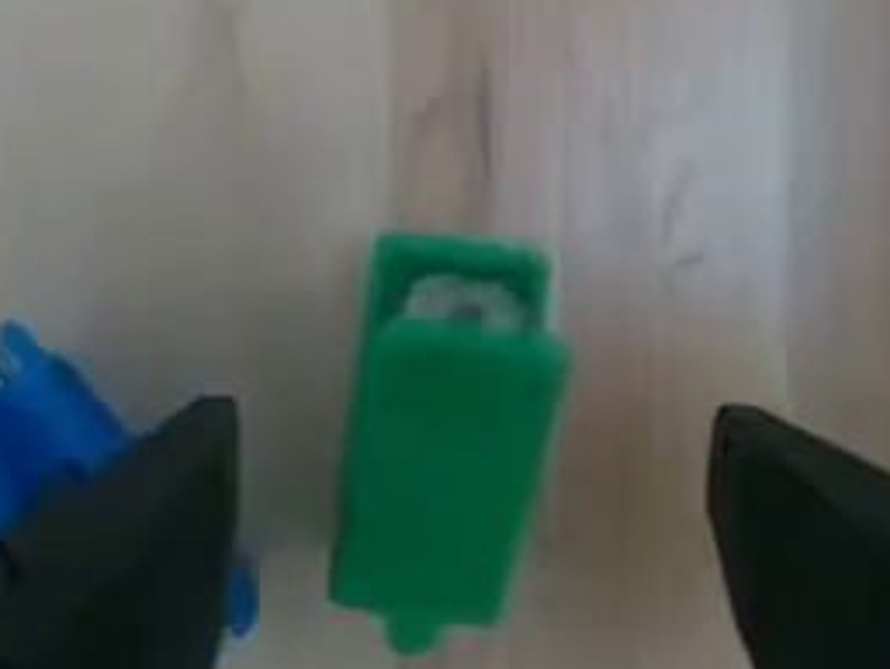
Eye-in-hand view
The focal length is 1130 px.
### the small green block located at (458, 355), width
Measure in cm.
~1.8 centimetres

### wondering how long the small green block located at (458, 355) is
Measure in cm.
~4.0 centimetres

